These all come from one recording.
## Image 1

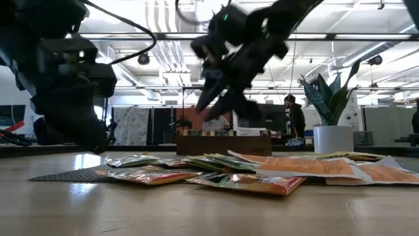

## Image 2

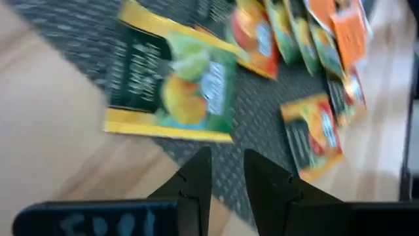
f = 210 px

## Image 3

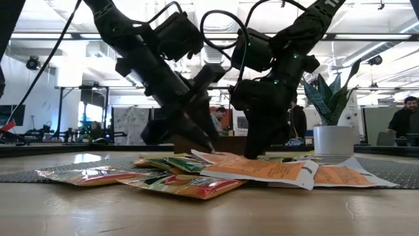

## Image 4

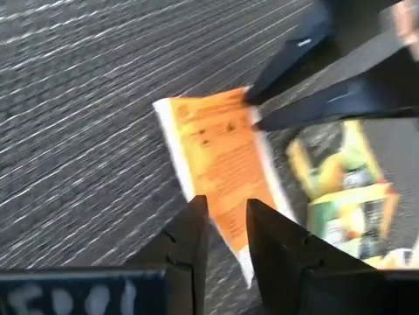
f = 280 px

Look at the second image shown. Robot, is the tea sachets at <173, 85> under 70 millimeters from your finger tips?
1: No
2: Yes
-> 2: Yes
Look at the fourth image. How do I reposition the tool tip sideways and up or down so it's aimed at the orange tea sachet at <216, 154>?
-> 5 millimeters left, then 12 millimeters up
